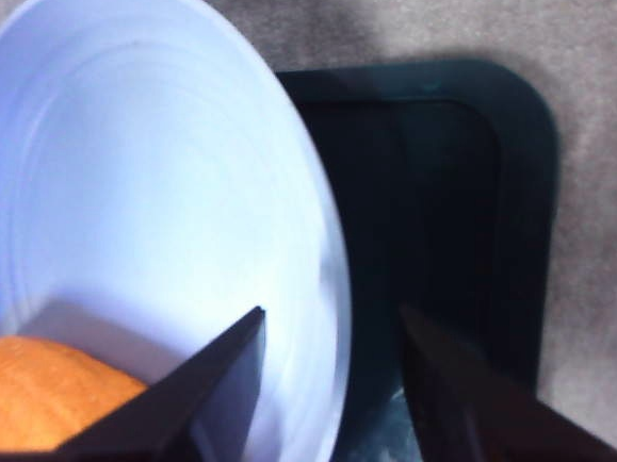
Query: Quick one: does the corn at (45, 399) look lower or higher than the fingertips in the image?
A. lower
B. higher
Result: A. lower
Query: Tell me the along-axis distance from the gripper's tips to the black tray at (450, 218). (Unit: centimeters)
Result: 1.4 cm.
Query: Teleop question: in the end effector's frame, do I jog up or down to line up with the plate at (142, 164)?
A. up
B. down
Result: A. up
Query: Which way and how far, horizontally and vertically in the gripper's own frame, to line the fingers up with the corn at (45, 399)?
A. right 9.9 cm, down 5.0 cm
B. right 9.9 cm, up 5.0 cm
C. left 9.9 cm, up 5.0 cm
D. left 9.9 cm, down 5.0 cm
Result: D. left 9.9 cm, down 5.0 cm
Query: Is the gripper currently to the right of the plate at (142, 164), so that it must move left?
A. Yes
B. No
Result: A. Yes
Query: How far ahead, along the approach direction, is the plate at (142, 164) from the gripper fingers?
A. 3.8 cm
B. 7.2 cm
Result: B. 7.2 cm
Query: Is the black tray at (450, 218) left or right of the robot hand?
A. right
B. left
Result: A. right
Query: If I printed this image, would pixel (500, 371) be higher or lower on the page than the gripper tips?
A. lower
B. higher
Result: A. lower
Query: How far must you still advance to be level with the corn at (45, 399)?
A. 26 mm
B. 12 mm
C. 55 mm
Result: A. 26 mm
